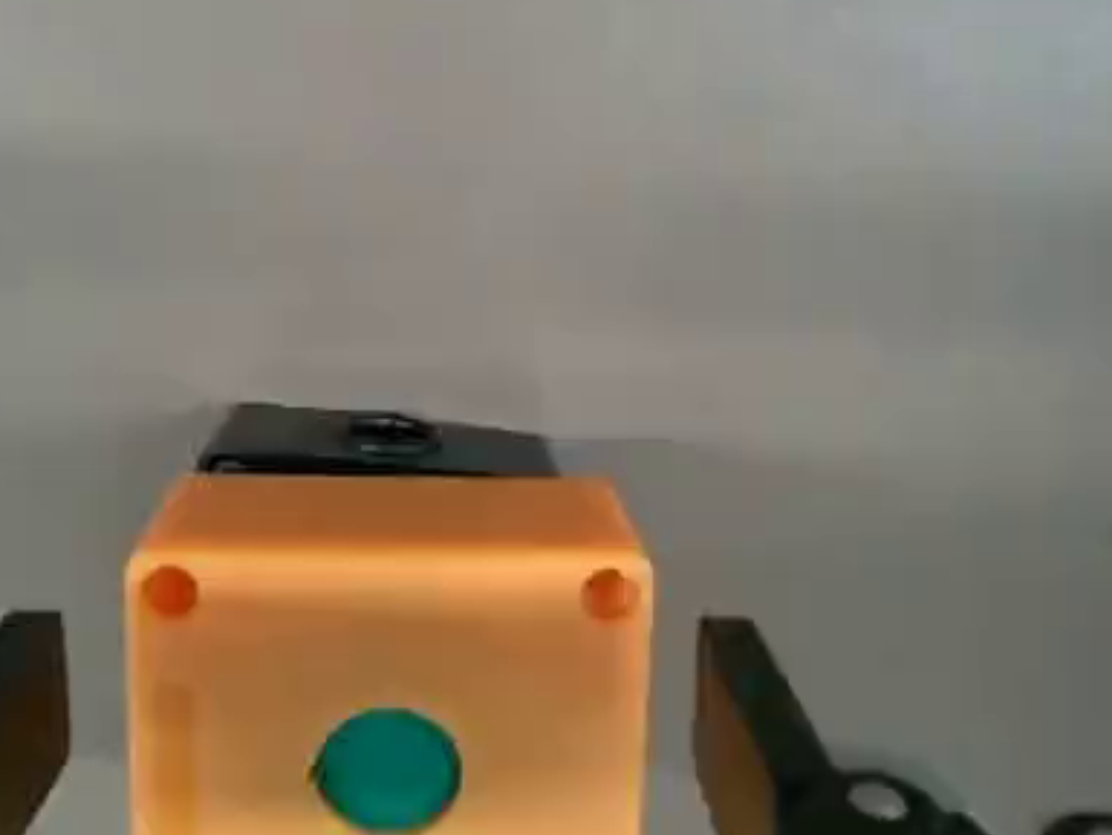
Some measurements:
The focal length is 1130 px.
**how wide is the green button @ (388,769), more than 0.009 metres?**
yep

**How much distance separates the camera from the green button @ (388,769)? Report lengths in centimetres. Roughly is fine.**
16

